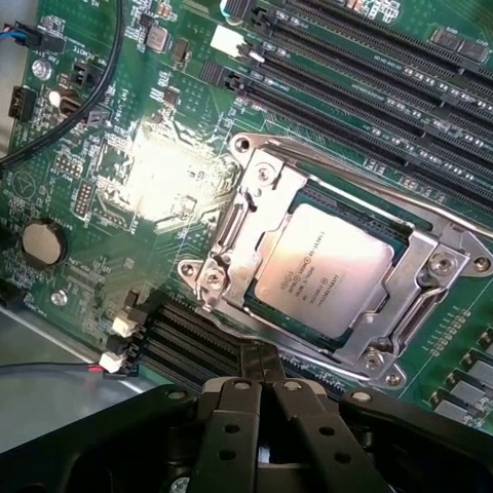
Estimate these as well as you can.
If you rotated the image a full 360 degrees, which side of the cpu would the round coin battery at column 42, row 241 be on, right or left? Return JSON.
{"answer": "left"}

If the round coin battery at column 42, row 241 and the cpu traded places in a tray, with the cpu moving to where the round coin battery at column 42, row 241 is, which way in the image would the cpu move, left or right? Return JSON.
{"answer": "left"}

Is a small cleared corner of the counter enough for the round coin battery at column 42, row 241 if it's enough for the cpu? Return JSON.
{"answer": "yes"}

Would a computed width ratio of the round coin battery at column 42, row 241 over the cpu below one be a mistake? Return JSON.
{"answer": "no"}

